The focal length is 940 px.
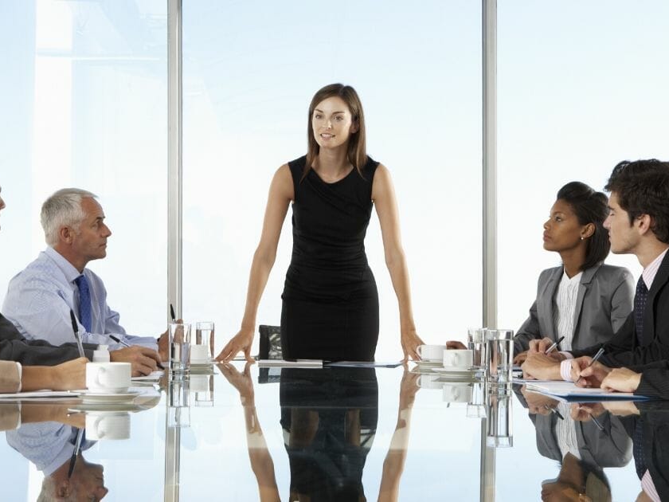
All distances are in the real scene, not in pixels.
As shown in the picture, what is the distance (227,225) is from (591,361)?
11.6ft

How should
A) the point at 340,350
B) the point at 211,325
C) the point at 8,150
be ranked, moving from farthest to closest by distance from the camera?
the point at 8,150 → the point at 340,350 → the point at 211,325

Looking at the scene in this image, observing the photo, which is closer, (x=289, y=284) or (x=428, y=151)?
(x=289, y=284)

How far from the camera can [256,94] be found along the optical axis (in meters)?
5.58

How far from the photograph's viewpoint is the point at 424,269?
5647 millimetres

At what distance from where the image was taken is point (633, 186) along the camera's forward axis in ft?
9.69

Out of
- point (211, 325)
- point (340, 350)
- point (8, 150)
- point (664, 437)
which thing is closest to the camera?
point (664, 437)

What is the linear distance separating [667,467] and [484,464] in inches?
8.6

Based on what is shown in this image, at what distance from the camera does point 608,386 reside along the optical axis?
2172mm

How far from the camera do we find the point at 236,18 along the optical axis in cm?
558

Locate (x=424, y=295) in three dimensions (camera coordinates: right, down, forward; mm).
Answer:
(541, 265, 5663)

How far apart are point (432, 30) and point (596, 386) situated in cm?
371

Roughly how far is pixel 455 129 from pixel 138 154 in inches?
73.9

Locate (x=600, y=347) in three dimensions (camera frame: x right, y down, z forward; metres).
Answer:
(0.86, 0.31, 3.06)

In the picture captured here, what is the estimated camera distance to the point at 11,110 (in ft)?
17.8

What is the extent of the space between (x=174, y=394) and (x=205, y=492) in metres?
1.06

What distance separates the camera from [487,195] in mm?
5519

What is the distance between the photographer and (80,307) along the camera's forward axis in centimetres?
341

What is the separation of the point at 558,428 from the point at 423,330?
4163 mm

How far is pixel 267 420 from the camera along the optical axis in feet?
5.22

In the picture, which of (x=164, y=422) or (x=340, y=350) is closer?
(x=164, y=422)

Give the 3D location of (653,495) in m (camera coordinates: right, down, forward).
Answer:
(0.33, 0.25, 0.99)

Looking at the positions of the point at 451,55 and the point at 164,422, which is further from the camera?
the point at 451,55
